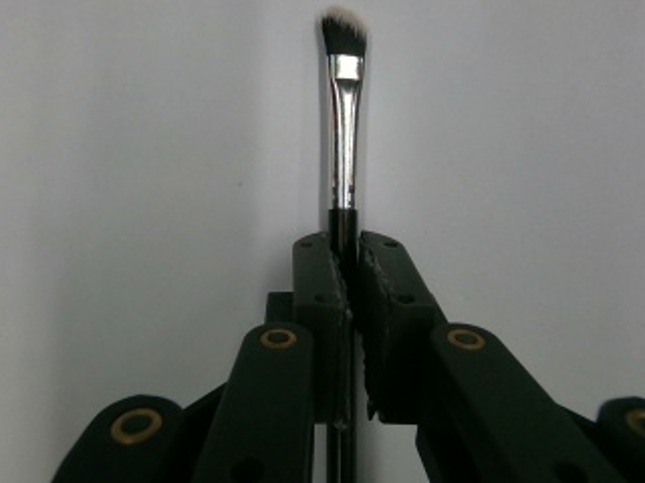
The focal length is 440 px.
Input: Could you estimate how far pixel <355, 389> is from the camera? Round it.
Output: Around 10 cm
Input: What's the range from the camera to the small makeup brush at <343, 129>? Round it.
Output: Around 12 cm
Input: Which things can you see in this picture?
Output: I can see a small brush, a black two-jawed gripper and a plain pale surface.
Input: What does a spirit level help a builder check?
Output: Whether a surface is level or upright
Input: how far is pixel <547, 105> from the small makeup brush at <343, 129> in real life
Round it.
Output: Around 6 cm
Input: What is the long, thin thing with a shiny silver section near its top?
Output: It is a small brush, like one used for makeup.
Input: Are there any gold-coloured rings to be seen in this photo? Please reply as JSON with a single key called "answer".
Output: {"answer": "yes"}
